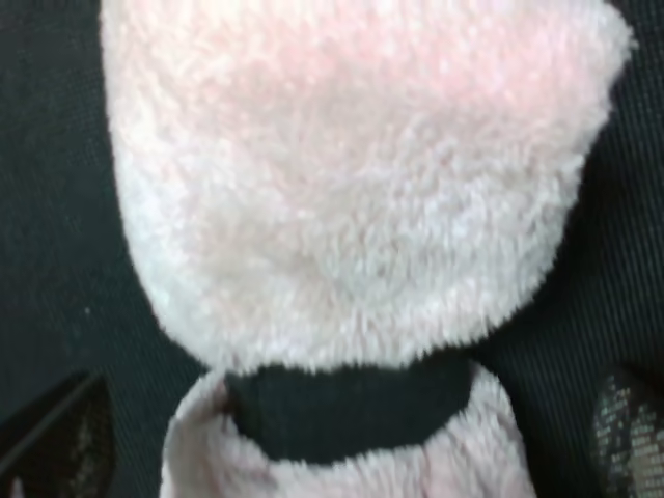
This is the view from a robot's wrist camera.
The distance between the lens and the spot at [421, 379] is 12.5cm.
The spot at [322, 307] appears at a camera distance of 10.3cm.
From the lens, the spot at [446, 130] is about 8.8cm away.
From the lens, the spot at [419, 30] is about 8.5cm away.
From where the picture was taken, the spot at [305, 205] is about 9.6cm away.
